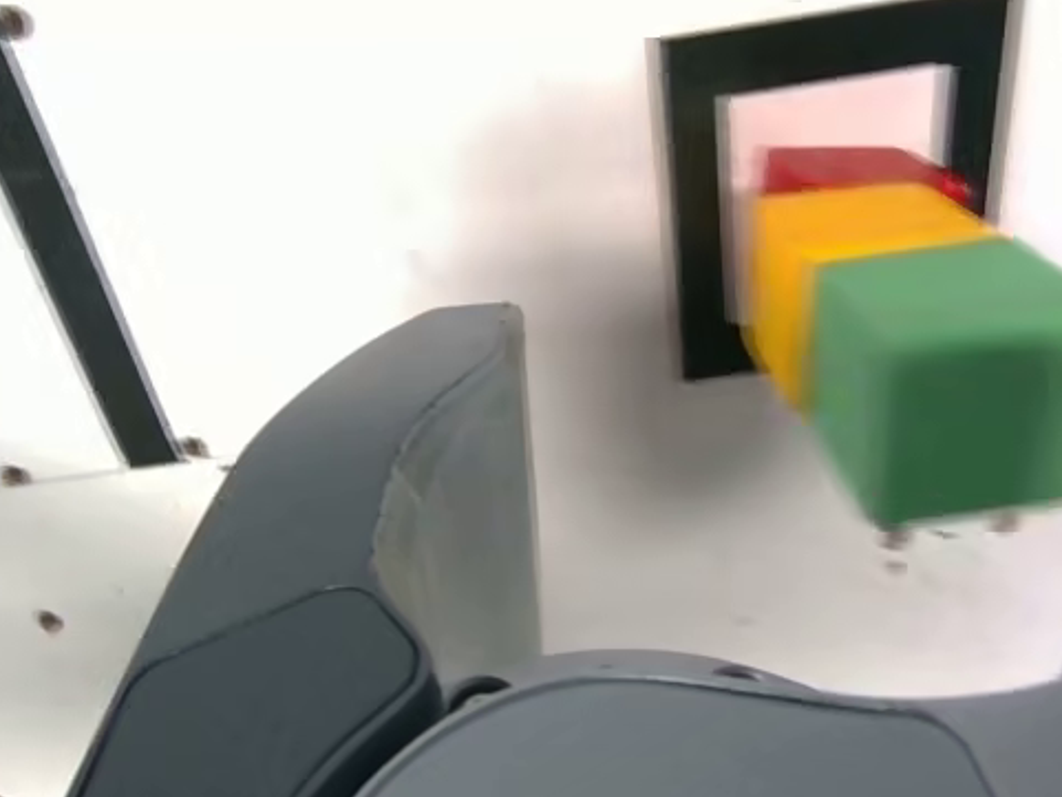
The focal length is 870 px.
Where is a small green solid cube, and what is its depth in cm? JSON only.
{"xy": [968, 363], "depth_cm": 15.5}
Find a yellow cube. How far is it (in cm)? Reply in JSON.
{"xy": [806, 230], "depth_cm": 19.6}
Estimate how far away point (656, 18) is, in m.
0.23
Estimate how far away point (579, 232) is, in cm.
25.7
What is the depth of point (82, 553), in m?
0.31
